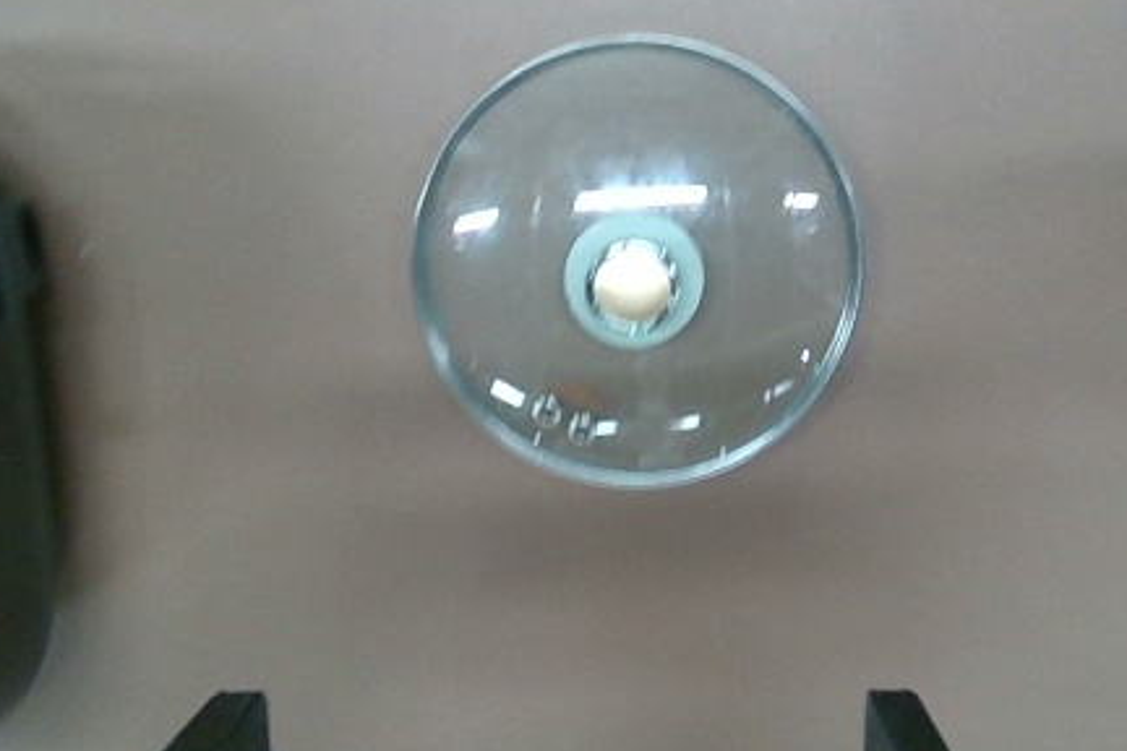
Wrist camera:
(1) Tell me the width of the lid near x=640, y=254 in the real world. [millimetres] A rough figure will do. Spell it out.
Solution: two hundred thirty-eight millimetres
